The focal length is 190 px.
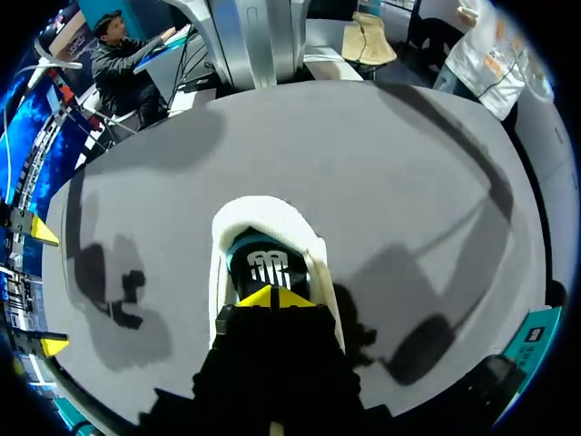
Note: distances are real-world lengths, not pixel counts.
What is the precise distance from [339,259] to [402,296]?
8.8 cm

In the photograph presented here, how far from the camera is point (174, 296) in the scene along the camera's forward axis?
187 millimetres

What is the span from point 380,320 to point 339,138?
23.1 cm

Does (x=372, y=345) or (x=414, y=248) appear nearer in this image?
(x=372, y=345)

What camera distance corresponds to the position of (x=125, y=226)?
0.723 feet

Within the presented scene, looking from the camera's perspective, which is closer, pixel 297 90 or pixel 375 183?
pixel 375 183

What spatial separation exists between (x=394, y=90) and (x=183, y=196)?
16.63 inches

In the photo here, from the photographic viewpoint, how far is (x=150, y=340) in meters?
0.167

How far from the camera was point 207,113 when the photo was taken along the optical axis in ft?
0.907

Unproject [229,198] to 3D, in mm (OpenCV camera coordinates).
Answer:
(-65, -23, 221)

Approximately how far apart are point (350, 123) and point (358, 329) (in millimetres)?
267

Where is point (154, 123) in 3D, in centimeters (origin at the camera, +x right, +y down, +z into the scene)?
(-25.9, -18.7, 28.6)

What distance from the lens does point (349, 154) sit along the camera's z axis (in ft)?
0.753

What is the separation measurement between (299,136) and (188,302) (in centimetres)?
25.1

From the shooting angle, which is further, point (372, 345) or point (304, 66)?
point (304, 66)

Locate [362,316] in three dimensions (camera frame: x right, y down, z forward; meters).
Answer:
(0.081, 0.103, 0.169)

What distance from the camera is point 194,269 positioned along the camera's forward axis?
0.197 m

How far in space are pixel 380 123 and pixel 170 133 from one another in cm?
35.1

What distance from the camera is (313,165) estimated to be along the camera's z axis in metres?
0.228

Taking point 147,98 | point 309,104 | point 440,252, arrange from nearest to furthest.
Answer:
point 440,252
point 309,104
point 147,98

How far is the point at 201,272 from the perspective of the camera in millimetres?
195

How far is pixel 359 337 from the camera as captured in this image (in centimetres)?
16.2

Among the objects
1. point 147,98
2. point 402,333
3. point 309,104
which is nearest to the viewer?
point 402,333
